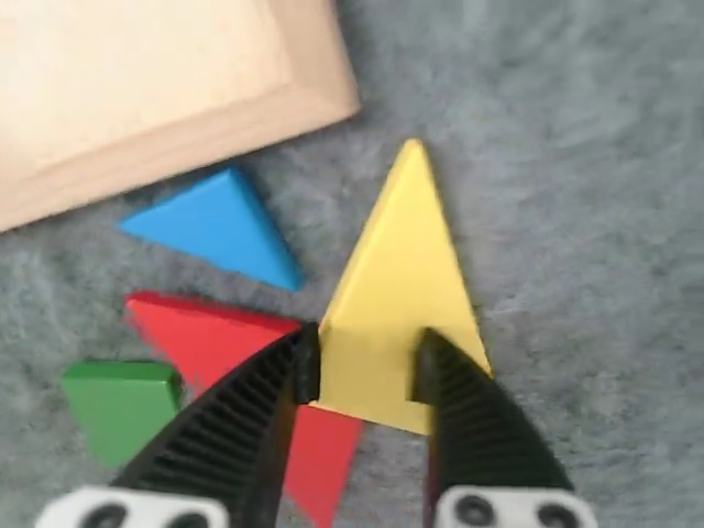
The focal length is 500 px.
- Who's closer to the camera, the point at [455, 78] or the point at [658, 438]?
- The point at [455, 78].
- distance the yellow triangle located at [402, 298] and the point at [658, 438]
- 8 cm.
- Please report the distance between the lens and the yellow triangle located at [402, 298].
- 12 cm.
